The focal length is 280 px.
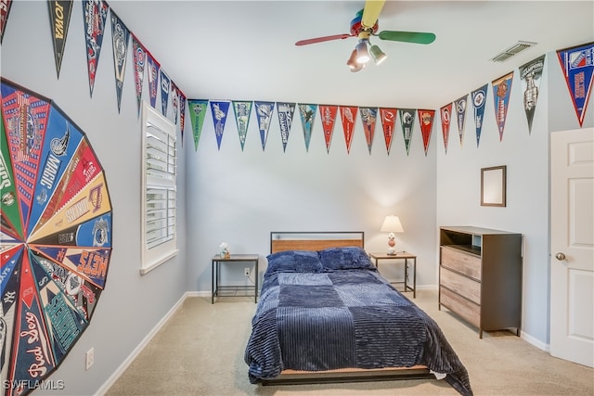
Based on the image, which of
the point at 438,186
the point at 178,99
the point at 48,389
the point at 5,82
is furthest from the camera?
the point at 438,186

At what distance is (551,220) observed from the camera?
2.56 m

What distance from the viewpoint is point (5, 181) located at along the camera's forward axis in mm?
1246

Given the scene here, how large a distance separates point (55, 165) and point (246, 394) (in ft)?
6.34

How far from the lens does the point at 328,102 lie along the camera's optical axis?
4.02 m

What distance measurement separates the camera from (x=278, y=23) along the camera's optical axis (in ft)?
7.20

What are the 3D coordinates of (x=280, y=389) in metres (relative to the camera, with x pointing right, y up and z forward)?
(-0.12, -1.43, 2.09)

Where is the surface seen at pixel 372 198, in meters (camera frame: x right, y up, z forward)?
(1.15, -0.01, 4.27)

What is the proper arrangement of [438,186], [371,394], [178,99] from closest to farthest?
[371,394] → [178,99] → [438,186]

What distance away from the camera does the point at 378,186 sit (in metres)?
4.28

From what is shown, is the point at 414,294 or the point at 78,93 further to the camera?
the point at 414,294

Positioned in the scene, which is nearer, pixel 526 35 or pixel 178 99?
pixel 526 35

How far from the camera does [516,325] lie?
2.89 metres

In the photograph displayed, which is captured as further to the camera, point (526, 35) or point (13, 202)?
point (526, 35)

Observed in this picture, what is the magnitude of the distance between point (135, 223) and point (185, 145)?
1.77 m

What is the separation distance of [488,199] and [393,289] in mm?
1688

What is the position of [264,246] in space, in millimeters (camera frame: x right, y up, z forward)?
(-469, -707, 4113)

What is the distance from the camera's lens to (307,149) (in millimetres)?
4160

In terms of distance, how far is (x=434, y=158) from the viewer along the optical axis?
4395mm

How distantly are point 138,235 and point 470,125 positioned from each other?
411cm

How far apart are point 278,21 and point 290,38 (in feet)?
0.75

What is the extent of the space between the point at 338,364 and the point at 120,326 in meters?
1.72

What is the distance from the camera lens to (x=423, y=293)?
418cm
